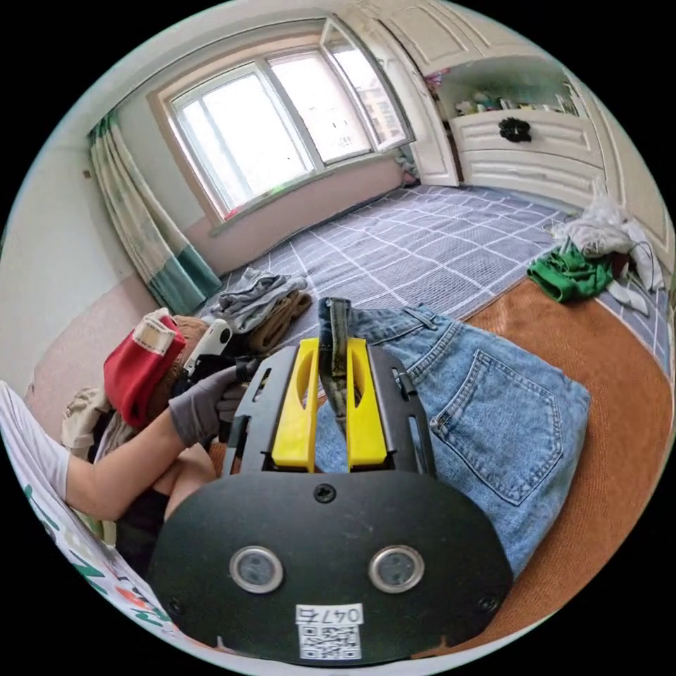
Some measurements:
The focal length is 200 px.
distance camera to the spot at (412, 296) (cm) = 51.1
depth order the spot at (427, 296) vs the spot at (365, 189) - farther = spot at (365, 189)
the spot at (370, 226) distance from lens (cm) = 106.9
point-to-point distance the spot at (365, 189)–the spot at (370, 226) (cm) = 81.1
